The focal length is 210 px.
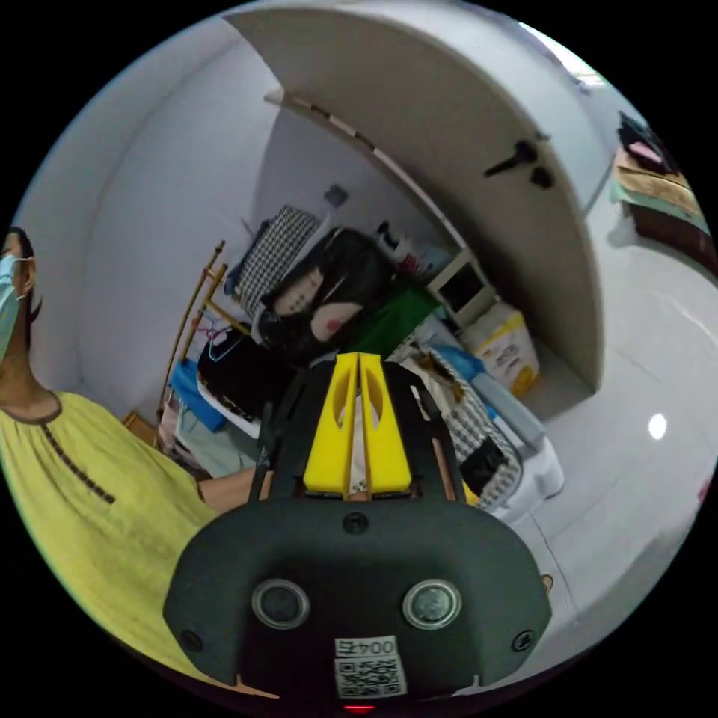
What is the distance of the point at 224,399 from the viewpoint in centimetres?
121.4

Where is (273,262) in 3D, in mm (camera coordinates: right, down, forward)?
(-530, -620, 1114)

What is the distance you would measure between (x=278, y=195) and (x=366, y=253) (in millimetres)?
1154

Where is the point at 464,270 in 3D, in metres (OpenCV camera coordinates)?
(0.769, -0.703, 1.357)

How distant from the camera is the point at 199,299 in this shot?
66.32 inches

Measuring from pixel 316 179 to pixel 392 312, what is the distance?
138.2 centimetres

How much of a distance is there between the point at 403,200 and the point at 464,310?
3.526 feet

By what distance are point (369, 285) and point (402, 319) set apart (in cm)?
25.6

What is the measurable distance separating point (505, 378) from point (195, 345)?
7.953 ft

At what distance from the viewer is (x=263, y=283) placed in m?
1.17

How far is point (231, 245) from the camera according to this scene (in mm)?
1508

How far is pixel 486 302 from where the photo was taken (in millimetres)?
1381

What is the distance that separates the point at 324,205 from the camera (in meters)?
1.44

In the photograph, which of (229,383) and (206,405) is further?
(206,405)

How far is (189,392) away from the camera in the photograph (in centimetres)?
158.9

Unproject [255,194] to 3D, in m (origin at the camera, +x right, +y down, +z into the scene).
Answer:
(-0.910, -1.460, 1.311)

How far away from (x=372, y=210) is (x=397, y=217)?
0.714ft

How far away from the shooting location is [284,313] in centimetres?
113.8

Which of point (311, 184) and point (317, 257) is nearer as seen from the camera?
point (317, 257)

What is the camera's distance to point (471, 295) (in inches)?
55.36

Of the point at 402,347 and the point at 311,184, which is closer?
the point at 402,347
